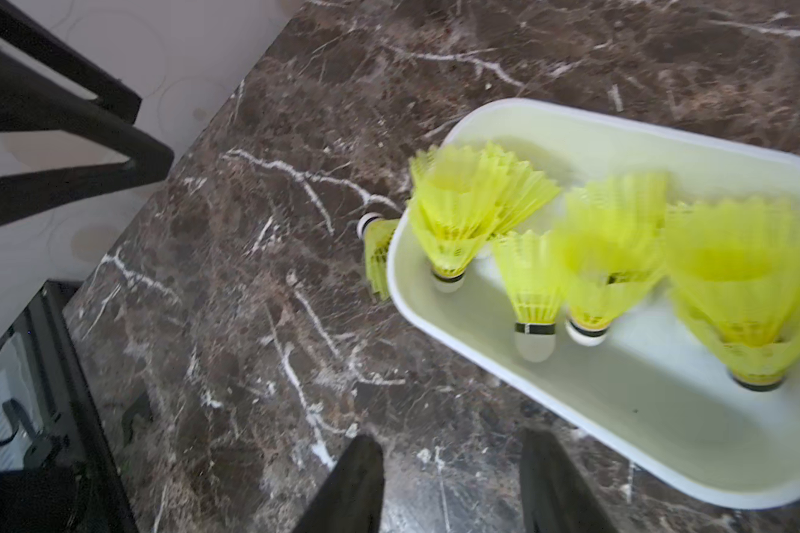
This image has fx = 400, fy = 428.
hmm, the shuttlecock seen at (524,258)... left of my hand or right?
[1] left [2] right
-> 2
How far is the shuttlecock seen at (524,258) in front of your fingers, counting only the gripper's forward direction?
[1] 7.3 centimeters [2] 15.6 centimeters [3] 33.4 centimeters
-> 2
